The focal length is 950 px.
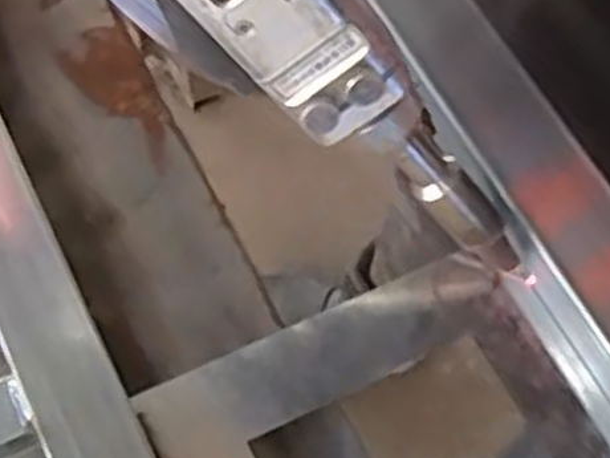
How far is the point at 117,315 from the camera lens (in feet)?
1.251

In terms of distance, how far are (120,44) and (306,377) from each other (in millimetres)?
206

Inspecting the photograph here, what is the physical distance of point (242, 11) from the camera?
0.240 meters

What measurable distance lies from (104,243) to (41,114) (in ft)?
0.243

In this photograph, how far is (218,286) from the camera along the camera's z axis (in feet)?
1.311

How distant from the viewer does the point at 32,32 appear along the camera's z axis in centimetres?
44.4

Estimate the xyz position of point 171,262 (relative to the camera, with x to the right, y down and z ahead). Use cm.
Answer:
(-5.6, 1.4, 39.8)

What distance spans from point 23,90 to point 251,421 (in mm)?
205

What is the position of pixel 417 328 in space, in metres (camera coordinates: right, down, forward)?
(0.040, 0.035, 0.341)

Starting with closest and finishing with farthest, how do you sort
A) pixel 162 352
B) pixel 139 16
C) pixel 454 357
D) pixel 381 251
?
pixel 139 16, pixel 162 352, pixel 381 251, pixel 454 357

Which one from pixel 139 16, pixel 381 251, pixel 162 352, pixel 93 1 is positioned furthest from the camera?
pixel 381 251

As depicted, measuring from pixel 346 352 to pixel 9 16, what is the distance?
0.240 metres

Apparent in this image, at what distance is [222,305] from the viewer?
0.396 meters

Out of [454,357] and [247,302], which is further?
[454,357]

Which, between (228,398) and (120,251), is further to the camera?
(120,251)

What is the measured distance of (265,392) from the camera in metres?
0.319

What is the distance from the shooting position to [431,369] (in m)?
1.273

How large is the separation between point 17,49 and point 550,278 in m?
0.261

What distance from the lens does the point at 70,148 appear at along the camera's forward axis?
0.419m

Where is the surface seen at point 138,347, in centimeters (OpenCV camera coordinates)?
(-6.7, 4.8, 37.9)

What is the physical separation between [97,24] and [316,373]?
0.718 ft

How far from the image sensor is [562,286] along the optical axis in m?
0.346

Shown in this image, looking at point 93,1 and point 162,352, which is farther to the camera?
point 93,1
